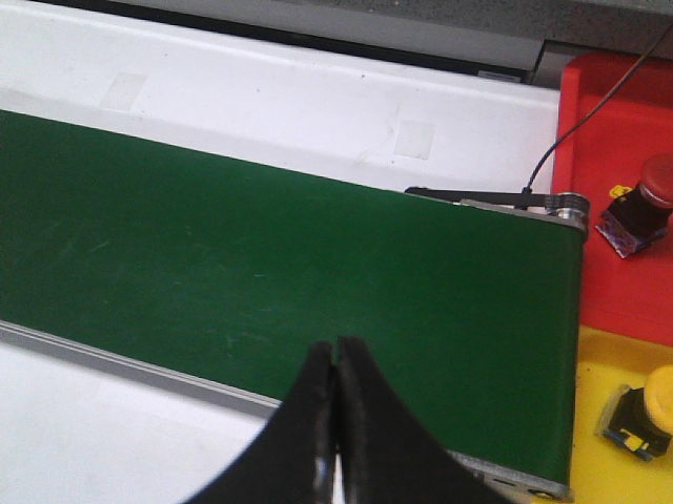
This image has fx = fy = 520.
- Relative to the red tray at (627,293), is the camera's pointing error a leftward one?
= yes
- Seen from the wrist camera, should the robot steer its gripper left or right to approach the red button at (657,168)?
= right
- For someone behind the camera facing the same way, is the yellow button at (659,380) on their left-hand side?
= no
